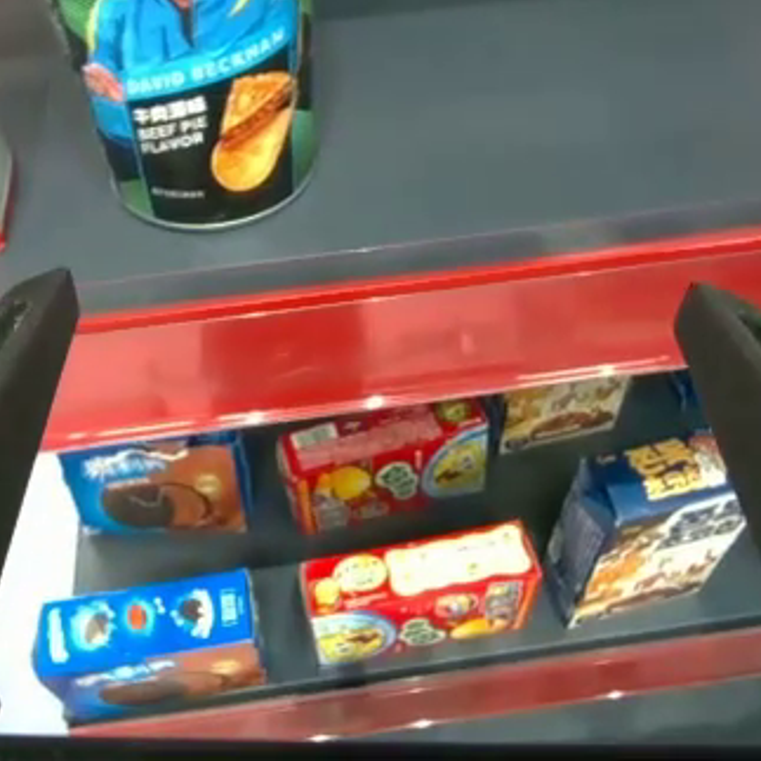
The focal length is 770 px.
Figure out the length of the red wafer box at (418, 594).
It's 5.9 in long.
